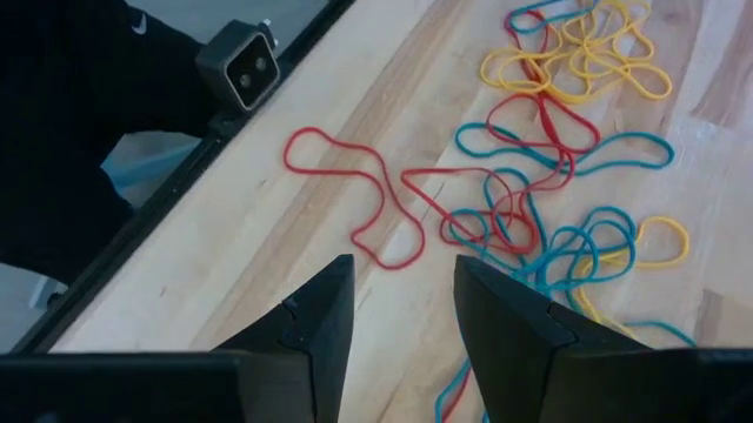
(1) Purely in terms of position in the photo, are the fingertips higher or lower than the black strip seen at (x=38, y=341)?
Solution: higher
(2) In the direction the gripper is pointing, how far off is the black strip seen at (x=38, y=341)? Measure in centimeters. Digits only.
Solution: 8.9
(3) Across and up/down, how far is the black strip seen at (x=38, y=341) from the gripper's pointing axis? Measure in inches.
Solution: 8.3 to the left / 3.9 down
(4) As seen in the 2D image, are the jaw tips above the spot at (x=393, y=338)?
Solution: yes
